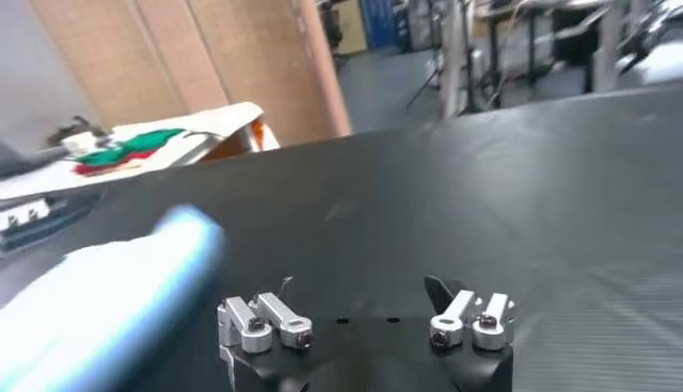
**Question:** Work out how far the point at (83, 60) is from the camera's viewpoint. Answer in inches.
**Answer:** About 77.5 inches.

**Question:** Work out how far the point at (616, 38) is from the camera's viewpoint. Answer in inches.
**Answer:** About 51.6 inches.

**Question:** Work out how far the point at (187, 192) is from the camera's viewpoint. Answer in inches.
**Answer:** About 24.7 inches.

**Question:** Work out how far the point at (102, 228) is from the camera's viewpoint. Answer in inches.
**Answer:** About 23.2 inches.

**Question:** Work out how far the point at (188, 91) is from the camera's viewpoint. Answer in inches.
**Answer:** About 82.3 inches.

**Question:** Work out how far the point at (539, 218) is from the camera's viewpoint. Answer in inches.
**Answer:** About 12.5 inches.

